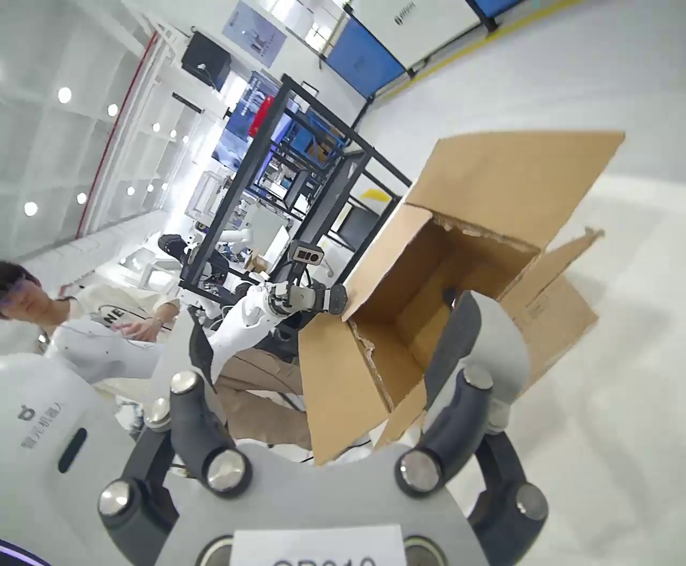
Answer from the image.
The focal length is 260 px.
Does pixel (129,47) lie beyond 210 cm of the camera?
Yes.
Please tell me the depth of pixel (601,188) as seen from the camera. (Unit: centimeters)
35.2 cm.
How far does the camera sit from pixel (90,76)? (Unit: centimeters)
313.7 cm.
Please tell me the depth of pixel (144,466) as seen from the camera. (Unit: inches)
2.7 in.
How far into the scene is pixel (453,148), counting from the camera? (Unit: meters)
0.408 m.
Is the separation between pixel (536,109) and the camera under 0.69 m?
No.
